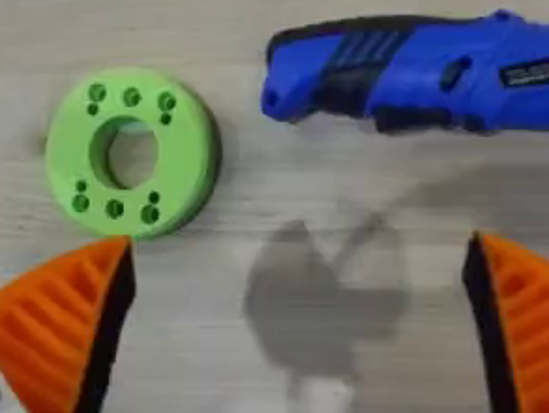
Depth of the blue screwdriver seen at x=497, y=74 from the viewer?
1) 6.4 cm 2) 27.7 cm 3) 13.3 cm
2
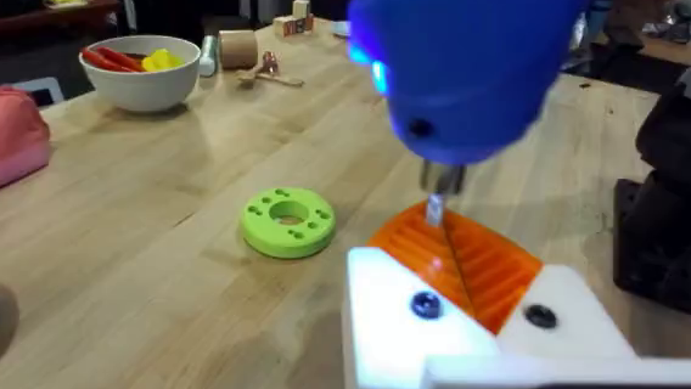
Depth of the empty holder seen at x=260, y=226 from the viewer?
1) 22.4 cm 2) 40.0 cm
2
